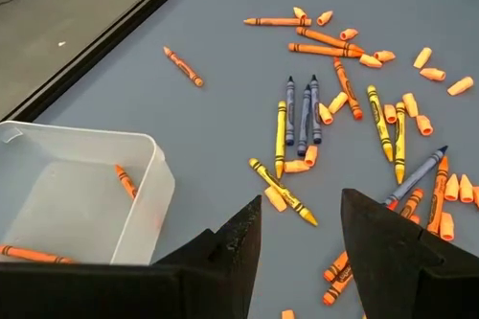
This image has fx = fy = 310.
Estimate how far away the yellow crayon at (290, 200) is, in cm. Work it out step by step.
Actual size ≈ 9.2 cm
Edges: (249, 160), (316, 224)
Apparent size = √((316 - 249)² + (224 - 160)²) = 93 px
Depth = focal length · actual size / apparent size = 310 · 9.2 / 93 = 30.7 cm
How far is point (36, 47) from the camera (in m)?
1.853
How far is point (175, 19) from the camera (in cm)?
45.5
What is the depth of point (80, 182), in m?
0.339
